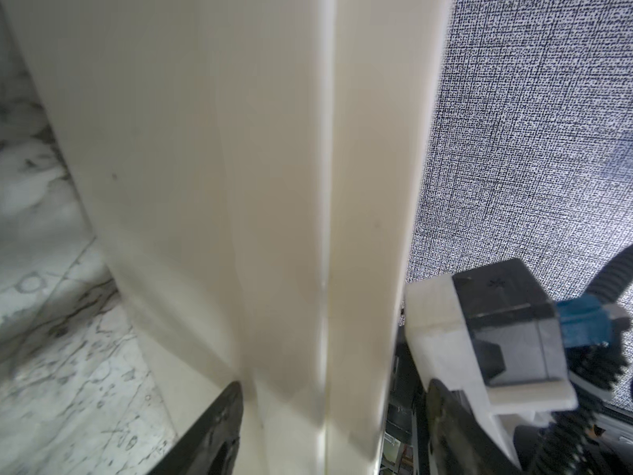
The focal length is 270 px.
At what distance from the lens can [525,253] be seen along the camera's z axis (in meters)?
0.493

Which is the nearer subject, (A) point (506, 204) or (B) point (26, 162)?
(B) point (26, 162)

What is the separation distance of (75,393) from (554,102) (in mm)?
570

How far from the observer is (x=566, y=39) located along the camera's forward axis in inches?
13.52

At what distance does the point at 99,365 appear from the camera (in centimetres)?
9.3

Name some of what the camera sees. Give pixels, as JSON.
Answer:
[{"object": "cream wall", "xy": [228, 164]}]

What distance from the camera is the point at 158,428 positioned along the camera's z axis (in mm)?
122

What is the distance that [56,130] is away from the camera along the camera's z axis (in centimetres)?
6.8

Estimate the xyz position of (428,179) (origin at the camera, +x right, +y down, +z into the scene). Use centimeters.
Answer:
(22.4, -10.8, 51.9)

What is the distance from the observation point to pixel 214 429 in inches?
2.91

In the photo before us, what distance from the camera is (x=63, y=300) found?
80mm

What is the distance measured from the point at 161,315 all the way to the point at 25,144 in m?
0.053

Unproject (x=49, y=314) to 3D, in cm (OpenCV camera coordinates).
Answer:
(-7.5, 2.0, 7.8)

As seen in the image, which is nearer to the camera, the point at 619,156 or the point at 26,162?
the point at 26,162

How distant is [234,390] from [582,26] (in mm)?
538

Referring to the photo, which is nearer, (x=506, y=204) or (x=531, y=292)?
(x=531, y=292)

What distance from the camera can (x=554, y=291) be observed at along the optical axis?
495 mm
